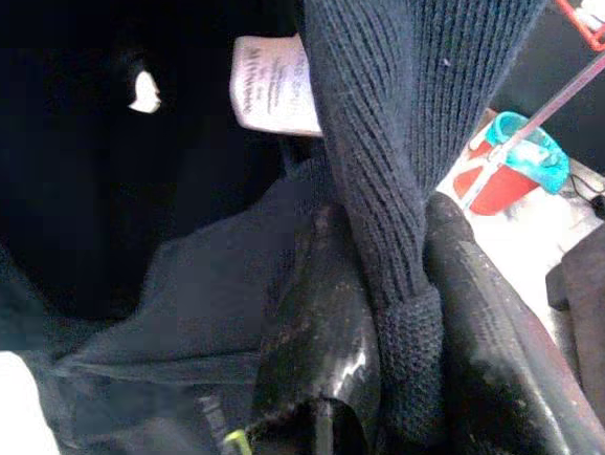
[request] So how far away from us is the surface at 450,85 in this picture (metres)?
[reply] About 0.07 m.
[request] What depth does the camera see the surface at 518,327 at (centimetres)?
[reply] About 5 cm.
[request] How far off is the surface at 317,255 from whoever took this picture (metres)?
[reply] About 0.06 m.
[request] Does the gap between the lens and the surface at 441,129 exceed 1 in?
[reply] Yes.
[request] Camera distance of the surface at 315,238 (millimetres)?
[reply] About 68 mm.
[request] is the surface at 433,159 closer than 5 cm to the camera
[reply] No.
